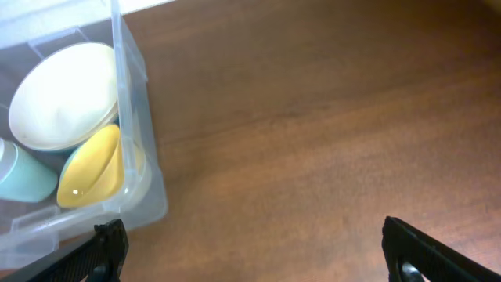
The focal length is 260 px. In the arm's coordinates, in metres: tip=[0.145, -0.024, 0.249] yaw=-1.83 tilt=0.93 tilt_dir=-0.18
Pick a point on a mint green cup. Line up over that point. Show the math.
Mint green cup: pixel (28, 179)
Where the gripper would land: (272, 265)
Offset right in the picture ≈ -0.333 m
Offset up in the picture ≈ 0.104 m
Picture right, in the arm's axes = (cos(yaw), sin(yaw)) = (cos(-1.83), sin(-1.83)) = (-0.256, -0.967)
Picture up, in the arm's axes = (-sin(yaw), cos(yaw)) = (0.967, -0.256)
Move = offset right × picture right + offset up × picture up = -0.333 × (-0.256, -0.967) + 0.104 × (0.967, -0.256) = (0.186, 0.295) m
New position = tip + move = (0.145, -0.024) + (0.186, 0.295) = (0.331, 0.271) m
Length of the move = √(0.186² + 0.295²) = 0.349 m
Lined up to begin with (within 0.02 m)? 0.349 ≥ 0.02, so no
